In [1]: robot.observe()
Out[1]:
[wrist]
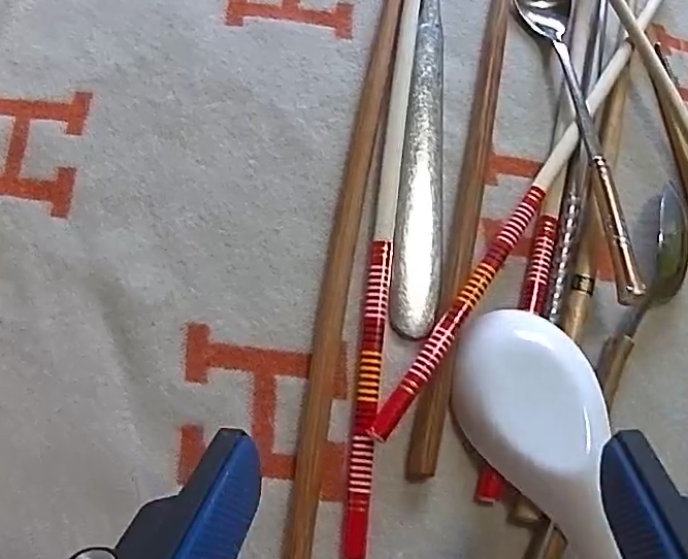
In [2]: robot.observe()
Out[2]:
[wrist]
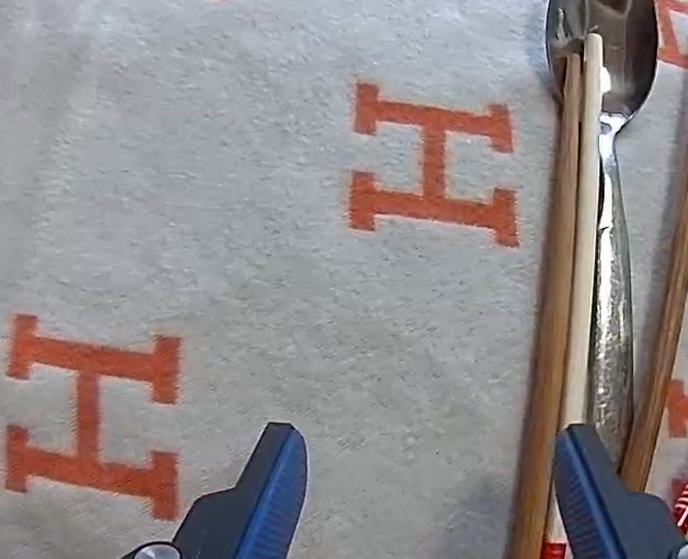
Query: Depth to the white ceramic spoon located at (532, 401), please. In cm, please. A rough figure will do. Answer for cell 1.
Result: Around 16 cm.
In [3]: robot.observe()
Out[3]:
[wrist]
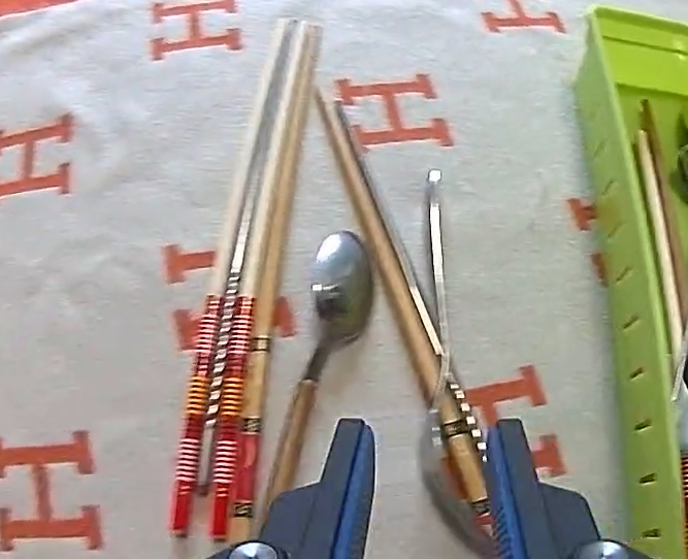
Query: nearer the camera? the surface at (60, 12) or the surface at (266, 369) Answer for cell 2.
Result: The surface at (266, 369).
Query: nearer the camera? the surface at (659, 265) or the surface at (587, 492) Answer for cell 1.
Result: The surface at (587, 492).
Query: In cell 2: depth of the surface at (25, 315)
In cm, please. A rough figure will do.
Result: Around 15 cm.
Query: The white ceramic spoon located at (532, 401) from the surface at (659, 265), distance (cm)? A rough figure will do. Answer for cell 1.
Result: Around 8 cm.
